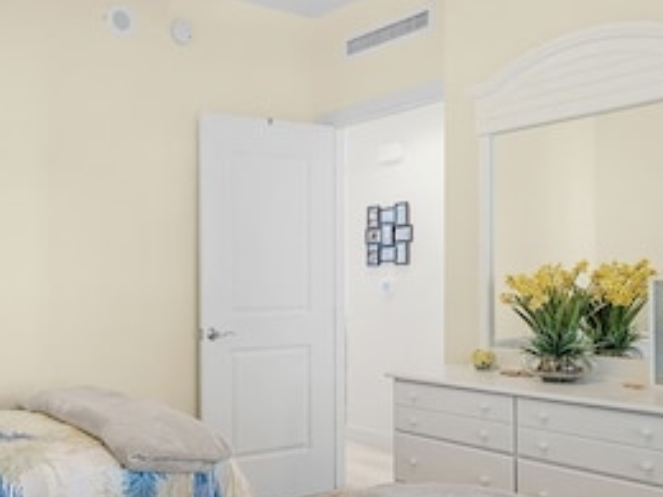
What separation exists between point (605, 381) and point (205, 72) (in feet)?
8.20

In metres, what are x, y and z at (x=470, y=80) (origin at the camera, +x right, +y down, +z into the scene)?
(0.59, -0.74, 3.64)

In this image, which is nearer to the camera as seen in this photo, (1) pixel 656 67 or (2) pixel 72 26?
(1) pixel 656 67

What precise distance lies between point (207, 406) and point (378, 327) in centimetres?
221

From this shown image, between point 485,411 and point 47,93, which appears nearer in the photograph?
point 485,411

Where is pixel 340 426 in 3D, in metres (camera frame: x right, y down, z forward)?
(0.04, 1.04, 4.53)

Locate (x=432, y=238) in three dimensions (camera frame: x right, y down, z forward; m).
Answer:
(0.67, -0.06, 5.62)

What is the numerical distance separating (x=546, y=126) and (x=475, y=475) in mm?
1404

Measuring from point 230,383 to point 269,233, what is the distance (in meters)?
0.85

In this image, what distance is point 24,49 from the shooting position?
11.7ft

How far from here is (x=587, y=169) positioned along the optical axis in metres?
3.16

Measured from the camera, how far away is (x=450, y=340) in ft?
12.1

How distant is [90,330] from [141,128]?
1053 mm

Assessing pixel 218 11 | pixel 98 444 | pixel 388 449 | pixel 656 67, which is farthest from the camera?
pixel 388 449

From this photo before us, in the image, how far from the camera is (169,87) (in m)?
4.06

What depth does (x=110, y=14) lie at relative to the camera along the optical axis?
12.6 feet

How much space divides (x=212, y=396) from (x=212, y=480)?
1495 millimetres

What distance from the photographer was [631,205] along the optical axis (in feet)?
9.95

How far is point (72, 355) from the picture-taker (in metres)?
3.62

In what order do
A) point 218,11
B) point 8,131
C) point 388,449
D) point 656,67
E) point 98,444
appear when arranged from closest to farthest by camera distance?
point 98,444 < point 656,67 < point 8,131 < point 218,11 < point 388,449

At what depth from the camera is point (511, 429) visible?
283cm

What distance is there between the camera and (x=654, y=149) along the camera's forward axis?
2.98 meters

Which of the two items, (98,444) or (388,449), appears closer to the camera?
(98,444)
